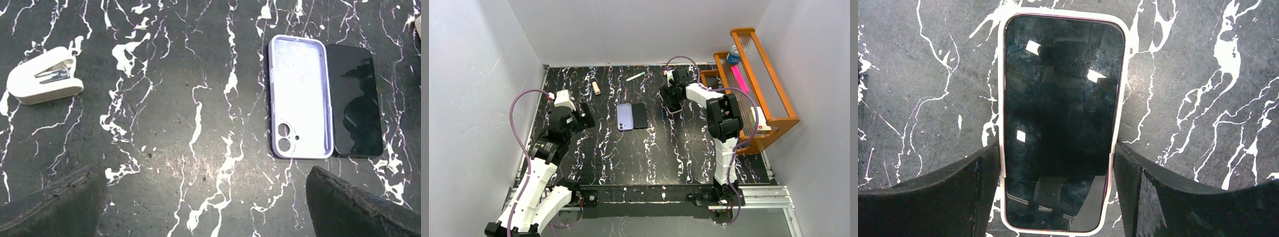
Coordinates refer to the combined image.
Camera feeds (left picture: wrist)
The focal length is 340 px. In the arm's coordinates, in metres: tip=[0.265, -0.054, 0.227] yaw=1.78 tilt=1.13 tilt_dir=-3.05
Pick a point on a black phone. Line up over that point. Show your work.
Black phone: at (354, 101)
Where the gripper would land: (159, 195)
Error right in the image ≈ 0.239 m
Error up in the image ≈ 0.118 m
Image right, in the arm's axes = (cos(yaw), sin(yaw)) = (cos(1.78), sin(1.78)) = (-0.208, 0.978)
Image up, in the arm's axes = (-sin(yaw), cos(yaw)) = (-0.978, -0.208)
Move = error right × image right + error up × image up = 0.239 × (-0.208, 0.978) + 0.118 × (-0.978, -0.208) = (-0.165, 0.209) m
Target = tip + move = (0.265, -0.054) + (-0.165, 0.209) = (0.100, 0.155) m
Distance to move = √((-0.165)² + 0.209²) = 0.266 m
Already lined up (within 0.02 m)? 0.266 ≥ 0.02, so no
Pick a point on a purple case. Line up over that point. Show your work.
Purple case: at (300, 97)
Where the gripper would land: (159, 195)
Error right in the image ≈ 0.165 m
Error up in the image ≈ 0.118 m
Image right, in the arm's axes = (cos(yaw), sin(yaw)) = (cos(1.78), sin(1.78)) = (-0.208, 0.978)
Image up, in the arm's axes = (-sin(yaw), cos(yaw)) = (-0.978, -0.208)
Move = error right × image right + error up × image up = 0.165 × (-0.208, 0.978) + 0.118 × (-0.978, -0.208) = (-0.150, 0.137) m
Target = tip + move = (0.265, -0.054) + (-0.150, 0.137) = (0.115, 0.083) m
Distance to move = √((-0.150)² + 0.137²) = 0.203 m
Already lined up (within 0.02 m)? 0.203 ≥ 0.02, so no
